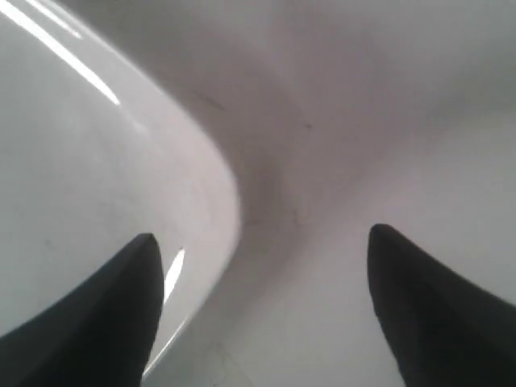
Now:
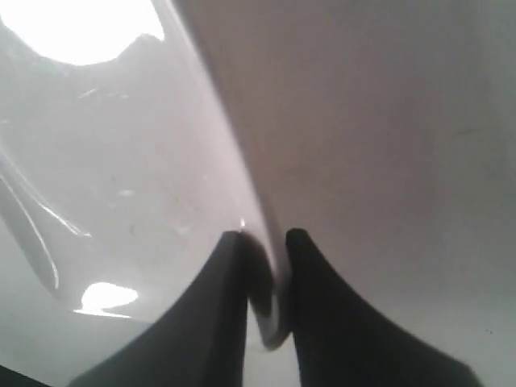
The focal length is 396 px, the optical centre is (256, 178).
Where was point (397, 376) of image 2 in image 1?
on the gripper
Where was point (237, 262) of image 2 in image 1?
on the gripper
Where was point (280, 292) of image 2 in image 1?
on the gripper
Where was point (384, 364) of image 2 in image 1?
on the gripper
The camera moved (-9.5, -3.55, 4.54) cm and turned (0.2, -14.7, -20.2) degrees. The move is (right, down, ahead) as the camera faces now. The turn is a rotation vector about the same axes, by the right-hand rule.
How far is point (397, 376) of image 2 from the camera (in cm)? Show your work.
Same point in image 1: it moves with the camera, so can't triangulate
Depth: about 5.5 cm
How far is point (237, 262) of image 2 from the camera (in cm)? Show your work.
Same point in image 1: it moves with the camera, so can't triangulate
Depth: about 10.1 cm
